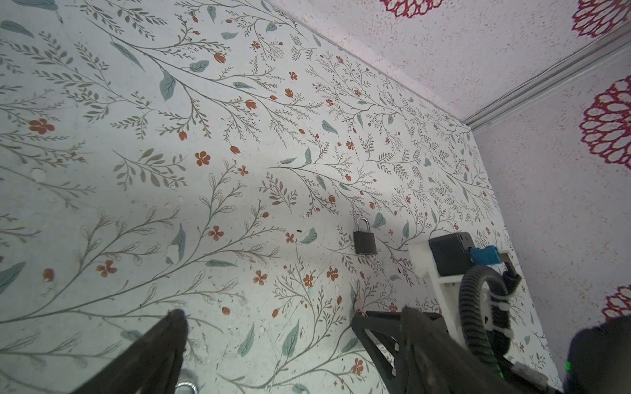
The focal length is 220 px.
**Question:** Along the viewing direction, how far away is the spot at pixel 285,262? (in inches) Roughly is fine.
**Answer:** ~10 in

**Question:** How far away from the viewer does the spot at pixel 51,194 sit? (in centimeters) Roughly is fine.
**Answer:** ~18 cm

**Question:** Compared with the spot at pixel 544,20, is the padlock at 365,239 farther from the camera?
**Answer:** no

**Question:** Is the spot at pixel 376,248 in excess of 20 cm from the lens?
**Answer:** yes

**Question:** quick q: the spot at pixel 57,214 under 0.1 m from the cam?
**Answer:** no

